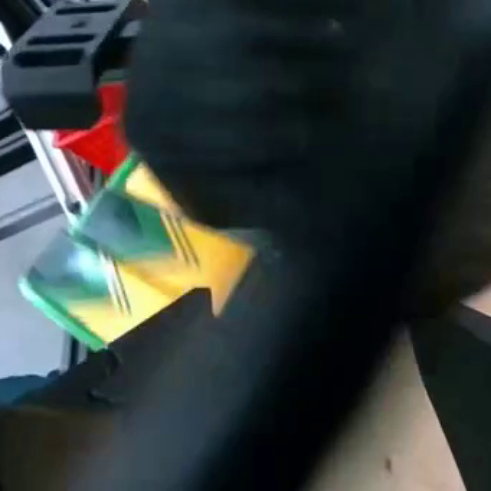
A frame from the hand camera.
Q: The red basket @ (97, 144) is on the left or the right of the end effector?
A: left
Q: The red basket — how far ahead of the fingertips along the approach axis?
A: around 212 mm
